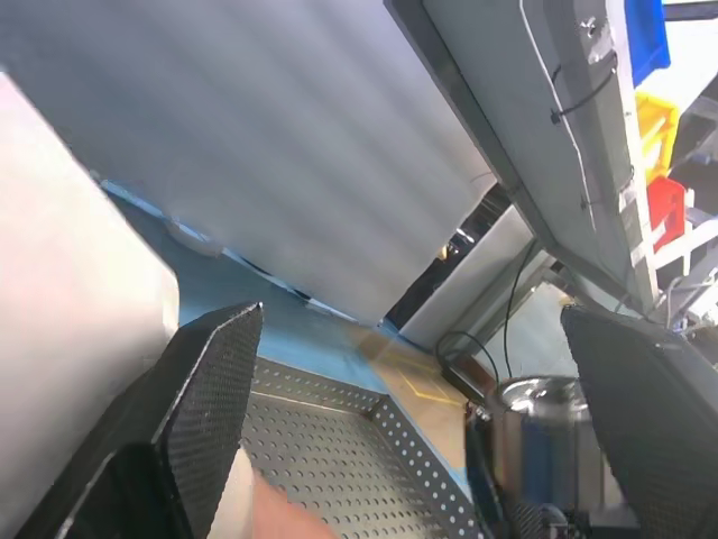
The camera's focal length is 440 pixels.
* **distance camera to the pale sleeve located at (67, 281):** 3 in
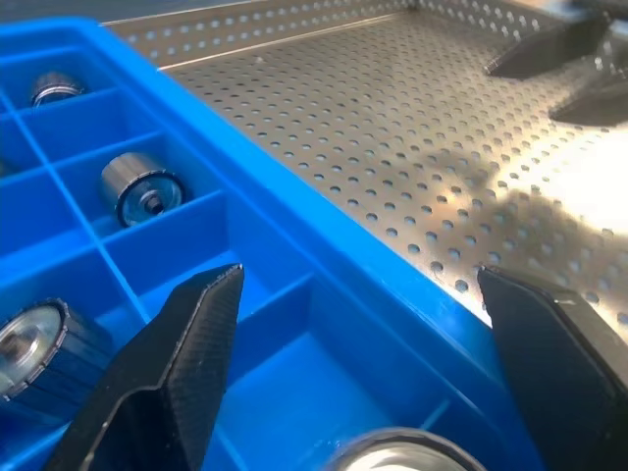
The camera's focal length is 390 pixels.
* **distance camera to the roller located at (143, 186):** 7 in
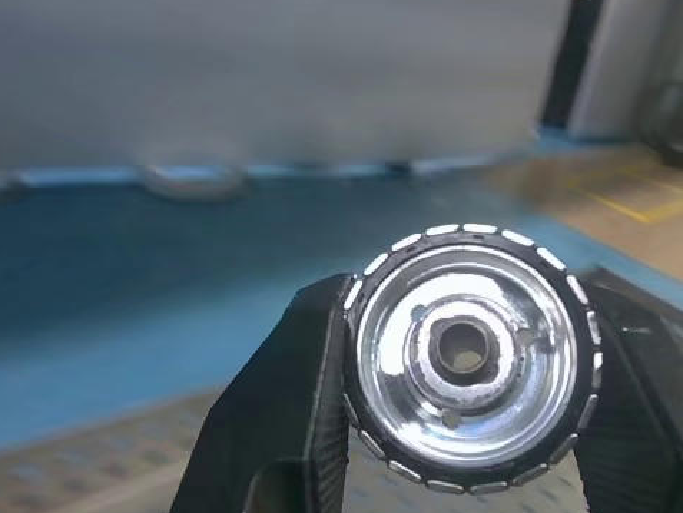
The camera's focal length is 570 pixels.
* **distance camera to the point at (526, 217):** 22 in
